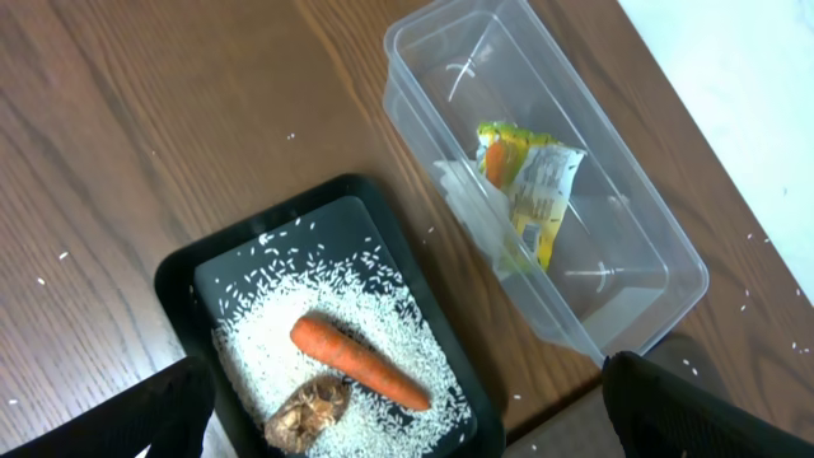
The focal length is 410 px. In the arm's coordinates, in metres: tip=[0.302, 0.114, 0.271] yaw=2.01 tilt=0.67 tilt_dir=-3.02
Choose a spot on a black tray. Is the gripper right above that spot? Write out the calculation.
Black tray: at (193, 311)
Where the gripper would land: (330, 320)
Gap right in the image ≈ -0.111 m
Gap up in the image ≈ 0.007 m
Image right, in the arm's axes = (cos(yaw), sin(yaw)) = (cos(2.01), sin(2.01)) = (-0.425, 0.905)
Image up, in the arm's axes = (-sin(yaw), cos(yaw)) = (-0.905, -0.425)
Move = gap right · image right + gap up · image up = -0.111 · (-0.425, 0.905) + 0.007 · (-0.905, -0.425) = (0.041, -0.103) m
New position = tip + move = (0.302, 0.114) + (0.041, -0.103) = (0.343, 0.011) m
Length of the move = √(0.041² + (-0.103)²) = 0.111 m
Lined up (within 0.02 m)? 0.111 ≥ 0.02, so no
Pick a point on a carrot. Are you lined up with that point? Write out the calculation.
Carrot: at (318, 339)
Where the gripper would land: (330, 320)
Gap right in the image ≈ -0.010 m
Gap up in the image ≈ -0.014 m
Image right, in the arm's axes = (cos(yaw), sin(yaw)) = (cos(2.01), sin(2.01)) = (-0.425, 0.905)
Image up, in the arm's axes = (-sin(yaw), cos(yaw)) = (-0.905, -0.425)
Move = gap right · image right + gap up · image up = -0.010 · (-0.425, 0.905) + (-0.014) · (-0.905, -0.425) = (0.017, -0.003) m
New position = tip + move = (0.302, 0.114) + (0.017, -0.003) = (0.319, 0.111) m
Length of the move = √(0.017² + (-0.003)²) = 0.017 m
Lined up (within 0.02 m)? 0.017 < 0.02, so yes
